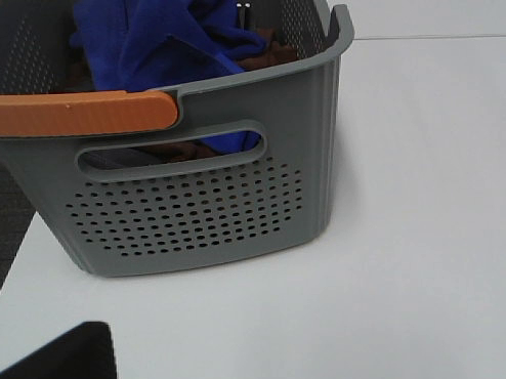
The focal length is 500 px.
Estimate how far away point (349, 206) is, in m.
0.494
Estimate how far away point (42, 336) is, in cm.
40.5
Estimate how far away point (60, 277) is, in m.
0.442
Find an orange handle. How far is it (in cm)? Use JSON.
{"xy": [85, 112], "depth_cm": 28.9}
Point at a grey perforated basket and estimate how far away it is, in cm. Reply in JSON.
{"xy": [198, 205], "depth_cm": 37.5}
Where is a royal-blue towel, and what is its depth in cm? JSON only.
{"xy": [167, 42], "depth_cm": 45.8}
